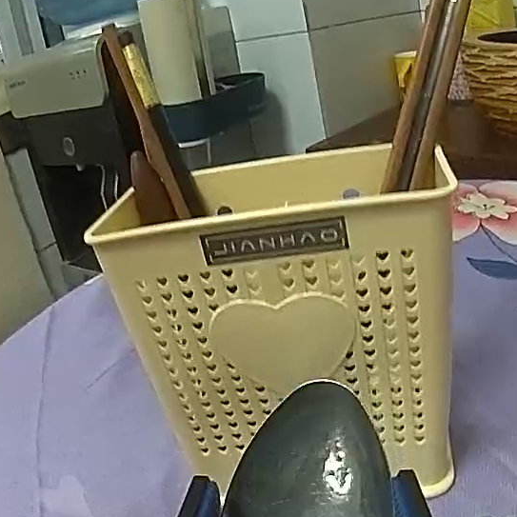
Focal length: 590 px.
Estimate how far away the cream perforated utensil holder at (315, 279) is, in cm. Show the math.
Actual span ≈ 13.2 cm
Opposite edges: (123, 318), (451, 321)
Span in pixels = sqrt((451 - 123)^2 + (321 - 318)^2) = 328 px
Distance from the camera = focal length * actual span / span in pixels = 590 * 13.2 / 328 = 23.7 cm
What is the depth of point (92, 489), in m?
0.318
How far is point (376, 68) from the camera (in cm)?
99.9
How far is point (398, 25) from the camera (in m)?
1.027
